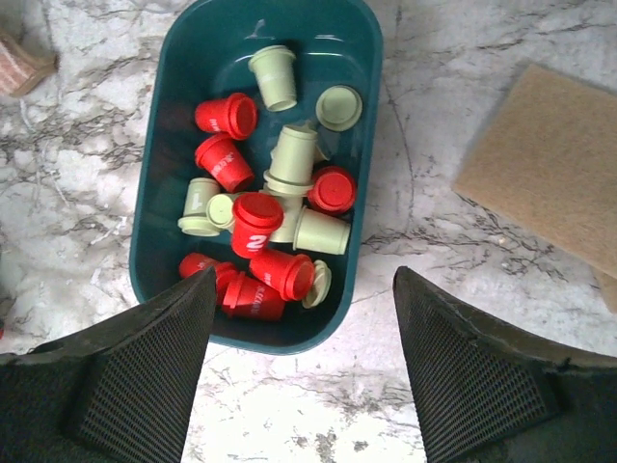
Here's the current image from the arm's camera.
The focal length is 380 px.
Question: If the robot picked up the coffee capsules at pixel column 260, row 228 and carried it over to the storage basket at pixel column 208, row 58, would it move up or down in the image?
Answer: up

Question: left or right: the storage basket at pixel column 208, row 58 position relative to gripper in the image?
Answer: left

Question: Tell me if the gripper is on the right or left side of the coffee capsules at pixel column 260, row 228 as shown in the photo.
Answer: right

Question: Suppose the gripper extends 500 millimetres forward. Do the fingertips end up short of the point level with the storage basket at pixel column 208, row 58? (Y/N)
Answer: N.

